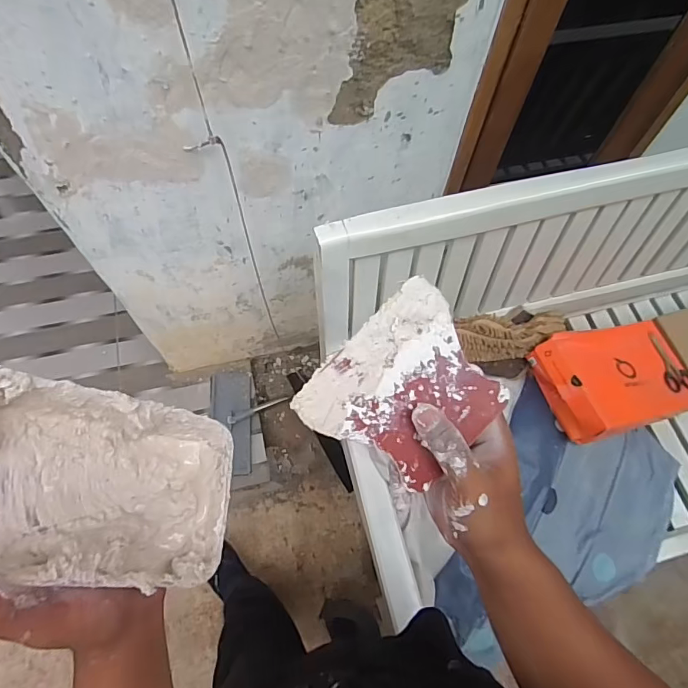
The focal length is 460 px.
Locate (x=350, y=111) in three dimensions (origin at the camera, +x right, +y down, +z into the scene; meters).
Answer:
(0.010, -0.394, 0.769)

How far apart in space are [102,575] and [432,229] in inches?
27.08

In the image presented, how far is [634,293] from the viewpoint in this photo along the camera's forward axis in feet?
4.053

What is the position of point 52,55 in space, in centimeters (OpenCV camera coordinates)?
(-37.7, -37.3, 58.8)

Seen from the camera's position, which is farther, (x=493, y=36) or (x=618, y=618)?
(x=618, y=618)

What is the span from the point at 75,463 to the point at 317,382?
17.1 centimetres

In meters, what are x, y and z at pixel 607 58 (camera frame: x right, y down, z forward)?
(0.645, -0.702, 1.116)

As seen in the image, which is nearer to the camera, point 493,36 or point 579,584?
point 493,36

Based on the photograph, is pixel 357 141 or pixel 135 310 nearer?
pixel 357 141

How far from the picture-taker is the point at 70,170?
29.01 inches

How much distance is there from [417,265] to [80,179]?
596mm

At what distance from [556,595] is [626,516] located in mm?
857

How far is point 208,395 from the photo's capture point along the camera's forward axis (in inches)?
58.22

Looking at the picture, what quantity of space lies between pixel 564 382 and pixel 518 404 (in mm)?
115

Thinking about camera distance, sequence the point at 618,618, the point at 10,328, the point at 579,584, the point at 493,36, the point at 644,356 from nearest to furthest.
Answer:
the point at 493,36
the point at 579,584
the point at 644,356
the point at 618,618
the point at 10,328

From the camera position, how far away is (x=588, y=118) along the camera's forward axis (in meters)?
1.244

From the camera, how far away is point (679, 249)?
43.37 inches

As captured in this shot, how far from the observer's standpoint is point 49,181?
2.439 ft

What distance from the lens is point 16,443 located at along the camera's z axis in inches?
11.16

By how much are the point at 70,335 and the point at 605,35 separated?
5.937 feet

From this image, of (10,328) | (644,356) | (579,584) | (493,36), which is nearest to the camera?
(493,36)

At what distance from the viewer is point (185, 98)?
0.678 metres

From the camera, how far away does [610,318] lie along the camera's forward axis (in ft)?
4.191
